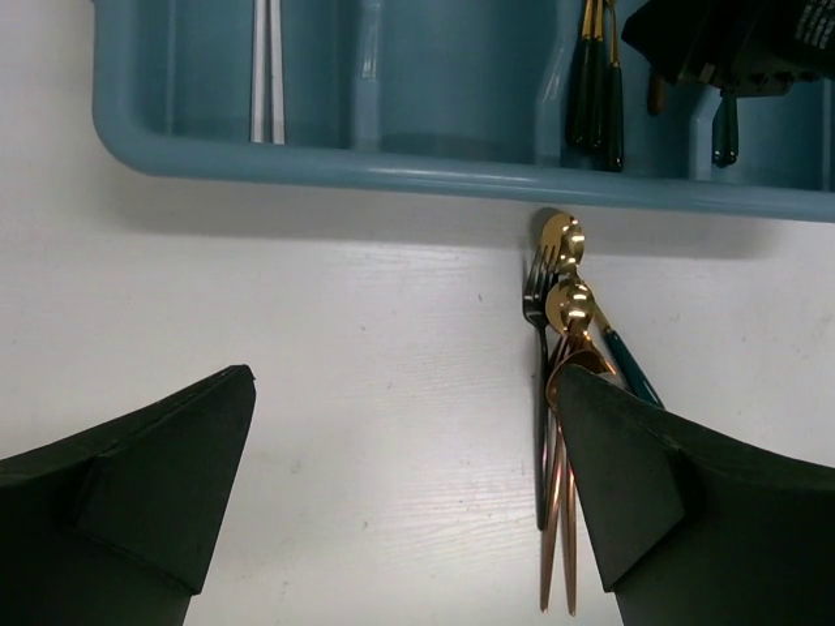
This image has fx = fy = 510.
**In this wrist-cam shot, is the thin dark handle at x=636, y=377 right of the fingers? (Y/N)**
Y

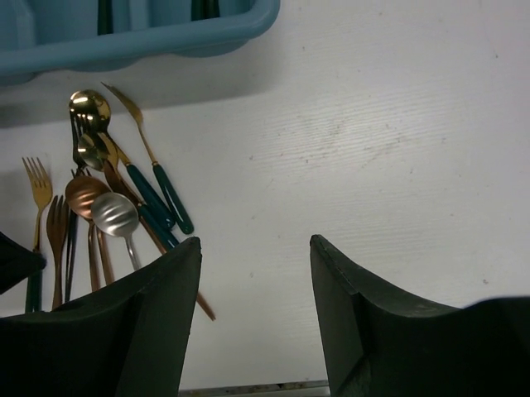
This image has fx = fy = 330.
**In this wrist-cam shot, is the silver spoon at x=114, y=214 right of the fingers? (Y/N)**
N

